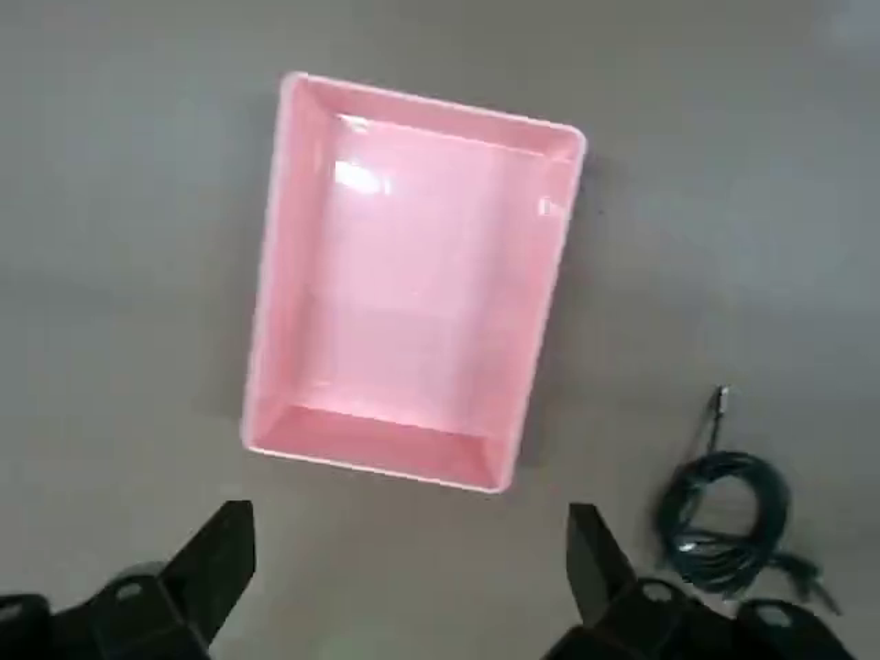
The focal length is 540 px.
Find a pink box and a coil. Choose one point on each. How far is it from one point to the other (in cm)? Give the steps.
Pink box: pixel (413, 275), depth ≈ 53.1 cm
Coil: pixel (728, 508), depth ≈ 58.5 cm
Gap in the image plane ≈ 42.6 cm
Depth gap = 58.5 - 53.1 = 5.4 cm
Distance = √(gap in the image plane² + depth gap²) = √(42.6² + 5.4²) = 42.9 cm
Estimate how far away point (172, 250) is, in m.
0.527
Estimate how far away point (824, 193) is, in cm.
50.7
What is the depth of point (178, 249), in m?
0.526
